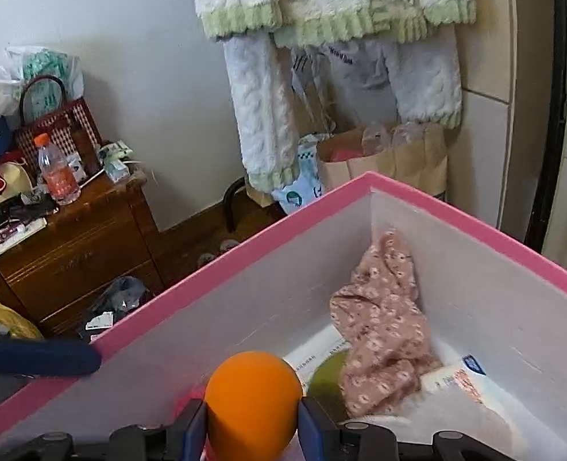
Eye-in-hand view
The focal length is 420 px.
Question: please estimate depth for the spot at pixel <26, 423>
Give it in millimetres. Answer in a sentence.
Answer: The spot at pixel <26, 423> sits 171 millimetres from the camera.

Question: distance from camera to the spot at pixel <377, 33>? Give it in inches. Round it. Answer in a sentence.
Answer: The range from the camera to the spot at pixel <377, 33> is 30 inches.

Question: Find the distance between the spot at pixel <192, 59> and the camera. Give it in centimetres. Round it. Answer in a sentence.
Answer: The camera is separated from the spot at pixel <192, 59> by 127 centimetres.

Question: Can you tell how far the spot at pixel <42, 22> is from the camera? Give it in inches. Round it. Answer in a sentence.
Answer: From the lens, the spot at pixel <42, 22> is about 38 inches away.

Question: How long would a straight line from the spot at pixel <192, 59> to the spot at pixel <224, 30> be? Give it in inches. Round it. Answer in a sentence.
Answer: distance from the spot at pixel <192, 59> to the spot at pixel <224, 30> is roughly 27 inches

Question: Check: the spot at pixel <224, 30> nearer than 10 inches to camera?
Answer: No.

